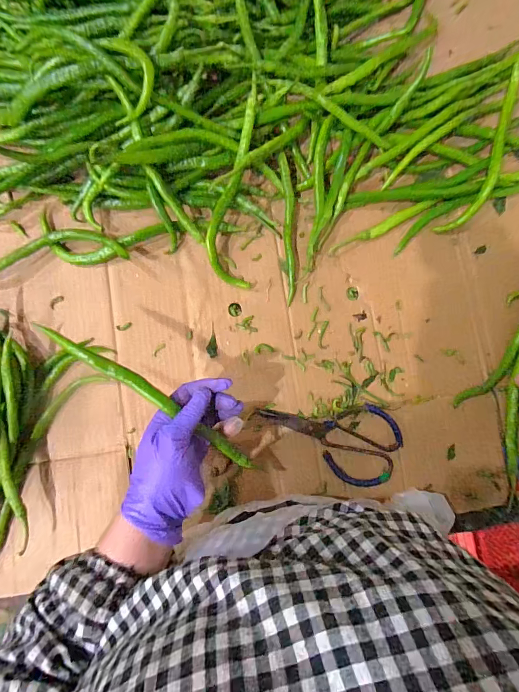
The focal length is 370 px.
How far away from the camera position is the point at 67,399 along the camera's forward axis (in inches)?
18.28

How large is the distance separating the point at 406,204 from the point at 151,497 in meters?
0.490

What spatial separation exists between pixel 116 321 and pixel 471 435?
1.621 feet

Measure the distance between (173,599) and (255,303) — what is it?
0.340 meters

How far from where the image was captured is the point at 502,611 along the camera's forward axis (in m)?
0.194

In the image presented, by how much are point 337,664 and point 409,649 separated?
0.116 ft

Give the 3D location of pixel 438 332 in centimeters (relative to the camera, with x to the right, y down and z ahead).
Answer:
(24.7, -1.9, 50.8)

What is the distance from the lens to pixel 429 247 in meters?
0.521

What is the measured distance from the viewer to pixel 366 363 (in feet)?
1.622

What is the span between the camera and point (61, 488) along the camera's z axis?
0.458 meters

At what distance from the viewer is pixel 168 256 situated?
0.500m

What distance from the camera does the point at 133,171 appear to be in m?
0.468

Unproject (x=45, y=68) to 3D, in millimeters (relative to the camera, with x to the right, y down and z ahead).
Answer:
(-246, -318, 424)

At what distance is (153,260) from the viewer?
498mm

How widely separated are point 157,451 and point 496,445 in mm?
440

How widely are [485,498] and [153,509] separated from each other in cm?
42.6

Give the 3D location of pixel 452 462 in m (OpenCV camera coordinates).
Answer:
(0.256, 0.154, 0.489)

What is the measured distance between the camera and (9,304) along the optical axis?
0.478m
